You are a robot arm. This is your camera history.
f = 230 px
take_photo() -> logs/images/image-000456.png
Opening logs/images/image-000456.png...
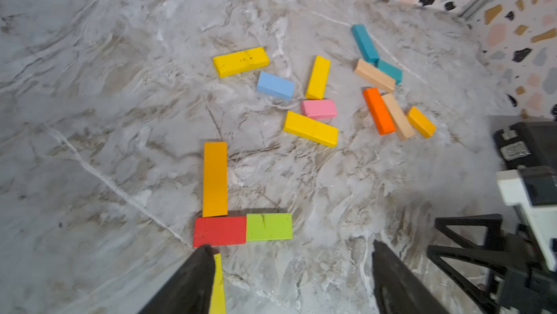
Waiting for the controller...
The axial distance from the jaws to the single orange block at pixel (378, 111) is 33 cm.
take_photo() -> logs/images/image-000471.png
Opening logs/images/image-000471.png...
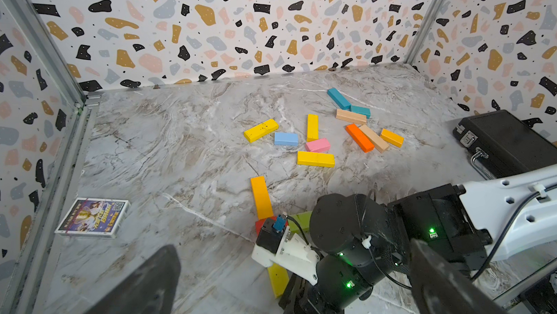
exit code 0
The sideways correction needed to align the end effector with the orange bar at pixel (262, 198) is 6 cm left.
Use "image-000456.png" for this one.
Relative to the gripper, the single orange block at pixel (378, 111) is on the right.
